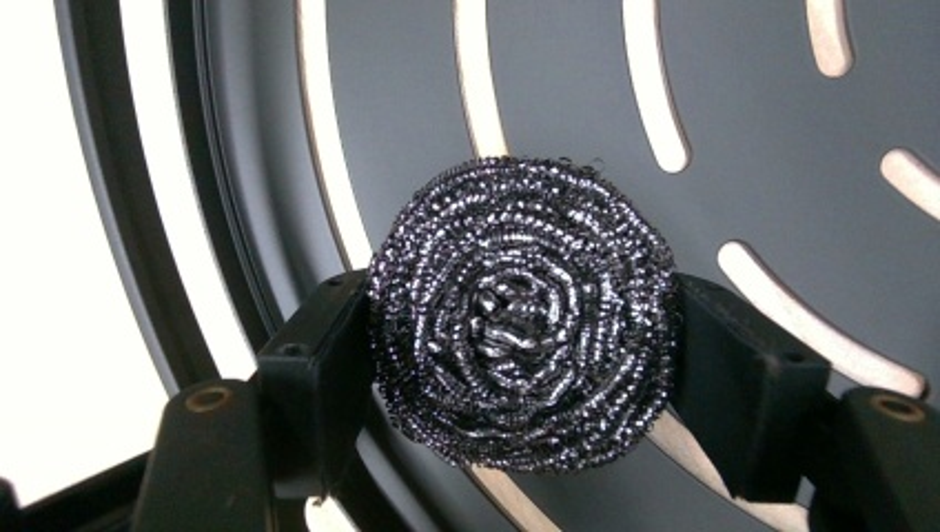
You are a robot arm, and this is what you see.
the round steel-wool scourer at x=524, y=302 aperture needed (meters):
0.047
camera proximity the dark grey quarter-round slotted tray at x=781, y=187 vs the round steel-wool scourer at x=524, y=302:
round steel-wool scourer
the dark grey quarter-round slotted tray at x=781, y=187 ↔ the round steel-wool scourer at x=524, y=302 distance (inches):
3.3
